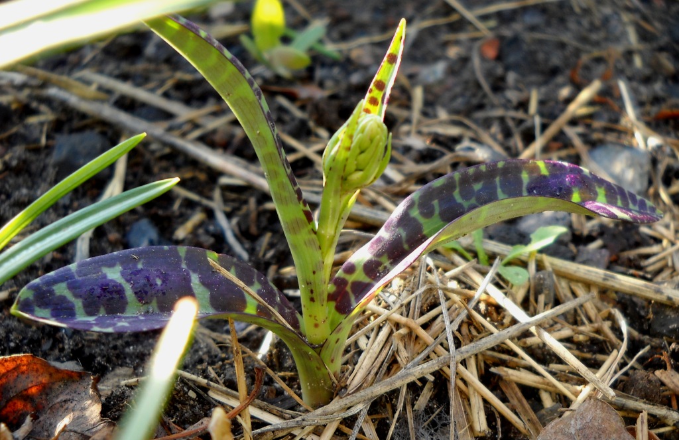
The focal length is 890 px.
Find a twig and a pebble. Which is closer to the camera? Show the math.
Twig: pixel (416, 373), depth ≈ 18.9 cm
Pebble: pixel (624, 165), depth ≈ 27.4 cm
Compare the depths: 18.9 < 27.4
Answer: twig
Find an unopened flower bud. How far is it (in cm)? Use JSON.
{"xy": [358, 151], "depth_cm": 15.7}
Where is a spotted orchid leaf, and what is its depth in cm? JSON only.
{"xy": [465, 217], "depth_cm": 16.8}
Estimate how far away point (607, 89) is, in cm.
30.8
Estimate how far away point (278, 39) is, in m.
0.301
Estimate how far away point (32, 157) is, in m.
0.259
